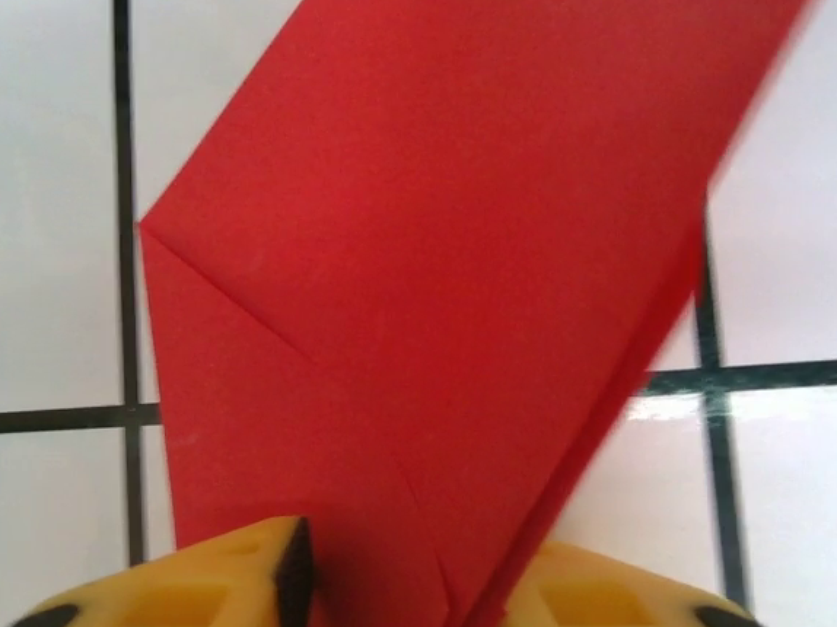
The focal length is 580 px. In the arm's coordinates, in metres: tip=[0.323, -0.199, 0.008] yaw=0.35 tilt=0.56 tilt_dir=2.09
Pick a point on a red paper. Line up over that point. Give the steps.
Red paper: pixel (444, 193)
Spot straight below the gripper: (386, 544)
Offset right in the image: about 0.010 m
Offset up in the image: about 0.058 m
Image right, in the arm's axes = (cos(yaw), sin(yaw)) = (cos(0.35), sin(0.35)) = (0.939, 0.343)
Image up, in the arm's axes = (-sin(yaw), cos(yaw)) = (-0.343, 0.939)
Move = offset right * image right + offset up * image up = 0.010 * (0.939, 0.343) + 0.058 * (-0.343, 0.939) = (-0.011, 0.058) m
Target = tip + move = (0.323, -0.199) + (-0.011, 0.058) = (0.312, -0.141) m
Distance to move = sqrt((-0.011)^2 + 0.058^2) = 0.059 m
Lined up already (within 0.02 m)? 0.059 >= 0.02, so no
